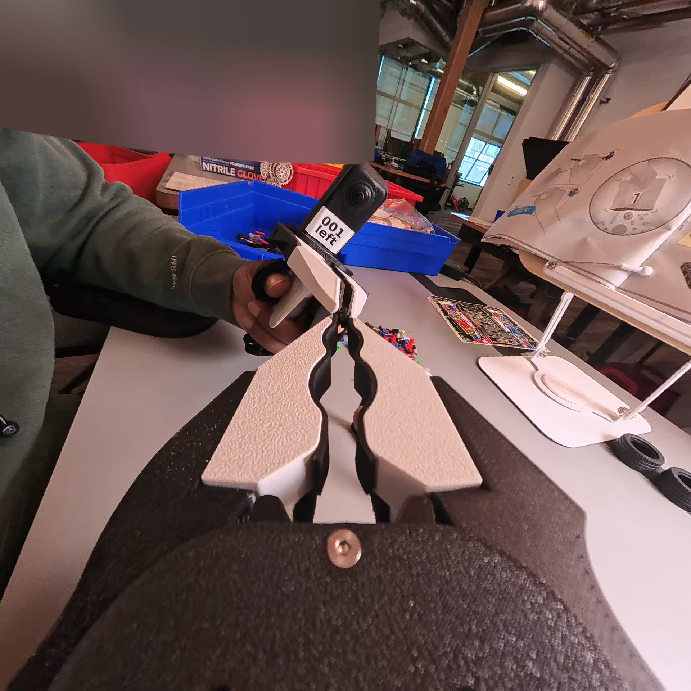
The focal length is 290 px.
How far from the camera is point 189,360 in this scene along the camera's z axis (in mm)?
312

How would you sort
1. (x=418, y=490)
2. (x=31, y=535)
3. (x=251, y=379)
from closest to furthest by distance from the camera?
(x=418, y=490), (x=251, y=379), (x=31, y=535)

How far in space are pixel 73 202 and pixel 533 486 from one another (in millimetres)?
431

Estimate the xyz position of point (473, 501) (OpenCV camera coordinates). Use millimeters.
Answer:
(27, 33, 60)

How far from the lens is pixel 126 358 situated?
0.962ft

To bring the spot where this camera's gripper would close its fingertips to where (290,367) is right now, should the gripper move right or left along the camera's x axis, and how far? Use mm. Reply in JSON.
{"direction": "left", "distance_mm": 19}

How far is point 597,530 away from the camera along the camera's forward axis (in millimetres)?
267

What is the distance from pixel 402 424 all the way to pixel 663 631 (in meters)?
0.32

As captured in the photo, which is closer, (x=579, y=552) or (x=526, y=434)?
(x=579, y=552)

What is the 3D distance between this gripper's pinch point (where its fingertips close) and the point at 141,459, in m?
0.20

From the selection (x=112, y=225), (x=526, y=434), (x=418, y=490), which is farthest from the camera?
(x=526, y=434)

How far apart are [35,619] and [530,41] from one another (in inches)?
250.16

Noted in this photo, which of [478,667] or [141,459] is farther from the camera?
[141,459]

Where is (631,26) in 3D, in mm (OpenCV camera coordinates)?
(3283, -3663, 3328)

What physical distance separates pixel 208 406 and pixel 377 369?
5.3cm

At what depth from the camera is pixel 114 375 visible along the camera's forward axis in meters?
0.27

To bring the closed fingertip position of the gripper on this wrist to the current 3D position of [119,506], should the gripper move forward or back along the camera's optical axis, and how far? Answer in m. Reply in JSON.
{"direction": "back", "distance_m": 0.093}

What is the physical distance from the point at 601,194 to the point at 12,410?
0.62 meters

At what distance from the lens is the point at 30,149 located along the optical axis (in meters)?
0.24

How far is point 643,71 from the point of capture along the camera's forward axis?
346.7cm

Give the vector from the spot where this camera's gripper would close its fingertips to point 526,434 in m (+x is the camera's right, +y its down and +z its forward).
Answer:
(0.218, 0.122, 0.197)

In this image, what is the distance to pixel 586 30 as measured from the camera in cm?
331.3

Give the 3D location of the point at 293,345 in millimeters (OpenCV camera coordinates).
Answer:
(-20, 0, 108)

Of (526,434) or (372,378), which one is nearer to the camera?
(372,378)

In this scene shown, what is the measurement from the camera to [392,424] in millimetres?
77

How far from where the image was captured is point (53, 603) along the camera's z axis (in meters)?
0.15

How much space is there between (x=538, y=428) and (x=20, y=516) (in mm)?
489
